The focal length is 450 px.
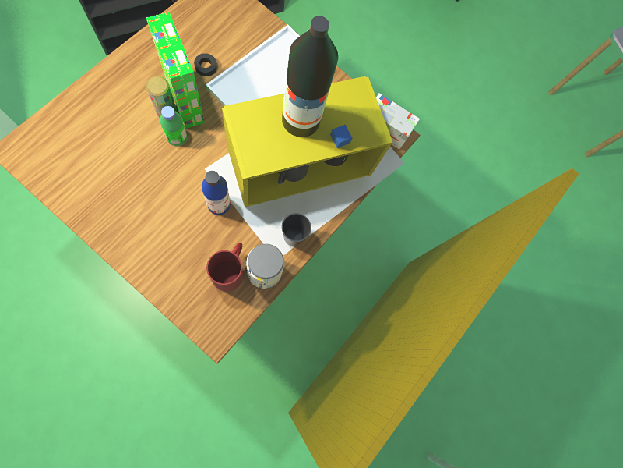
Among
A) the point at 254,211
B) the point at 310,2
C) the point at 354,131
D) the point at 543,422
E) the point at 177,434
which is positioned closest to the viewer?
the point at 354,131

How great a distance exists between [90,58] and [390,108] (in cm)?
164.4

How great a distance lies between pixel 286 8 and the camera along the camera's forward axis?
7.676 feet

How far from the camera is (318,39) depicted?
73.8 centimetres

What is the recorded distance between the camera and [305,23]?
233.1cm

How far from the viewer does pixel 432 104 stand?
2.301 meters

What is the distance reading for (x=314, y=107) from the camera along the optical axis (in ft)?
2.927

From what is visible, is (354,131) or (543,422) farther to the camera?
(543,422)

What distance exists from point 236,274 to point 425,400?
1220mm

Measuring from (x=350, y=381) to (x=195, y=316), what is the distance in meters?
0.510

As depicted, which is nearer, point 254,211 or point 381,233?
point 254,211

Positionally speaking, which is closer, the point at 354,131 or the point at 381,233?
the point at 354,131

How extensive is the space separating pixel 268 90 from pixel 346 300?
1.049 metres

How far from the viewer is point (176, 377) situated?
1828 millimetres

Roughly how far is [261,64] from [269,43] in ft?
0.243

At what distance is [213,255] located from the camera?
3.314 feet

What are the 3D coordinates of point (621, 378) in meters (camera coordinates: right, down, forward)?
(1.414, 0.660, 2.056)

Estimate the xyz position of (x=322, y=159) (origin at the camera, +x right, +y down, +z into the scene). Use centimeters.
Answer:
(2.5, -16.6, 100.6)

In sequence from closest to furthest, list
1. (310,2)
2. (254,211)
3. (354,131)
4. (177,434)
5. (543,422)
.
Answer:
(354,131)
(254,211)
(177,434)
(543,422)
(310,2)

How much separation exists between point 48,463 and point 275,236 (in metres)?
1.357

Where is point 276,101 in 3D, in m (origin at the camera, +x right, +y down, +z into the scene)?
(-0.079, -0.303, 1.028)

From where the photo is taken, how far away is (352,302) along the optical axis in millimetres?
1994

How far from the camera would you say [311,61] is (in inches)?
30.27
